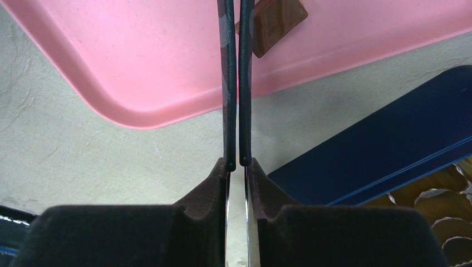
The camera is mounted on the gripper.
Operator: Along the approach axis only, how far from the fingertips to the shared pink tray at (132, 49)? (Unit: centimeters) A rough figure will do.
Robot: 5 cm
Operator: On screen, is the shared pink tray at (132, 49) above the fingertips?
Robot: yes
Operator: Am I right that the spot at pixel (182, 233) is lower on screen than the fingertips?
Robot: yes
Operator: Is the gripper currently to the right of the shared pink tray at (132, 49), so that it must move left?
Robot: yes
